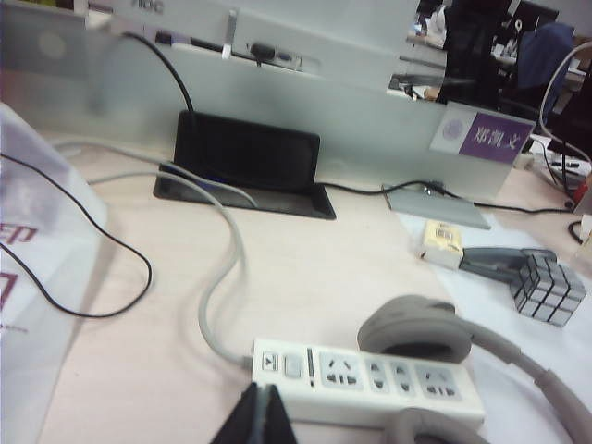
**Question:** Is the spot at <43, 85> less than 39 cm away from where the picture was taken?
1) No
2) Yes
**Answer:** 1

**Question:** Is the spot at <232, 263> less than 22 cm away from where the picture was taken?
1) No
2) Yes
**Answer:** 1

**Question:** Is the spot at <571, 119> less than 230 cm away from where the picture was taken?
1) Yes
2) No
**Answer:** 1

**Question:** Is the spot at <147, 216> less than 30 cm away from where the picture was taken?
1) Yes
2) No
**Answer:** 2

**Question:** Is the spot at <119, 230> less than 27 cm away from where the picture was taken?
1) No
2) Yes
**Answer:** 1

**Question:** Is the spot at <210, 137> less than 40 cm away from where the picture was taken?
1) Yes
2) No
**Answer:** 2

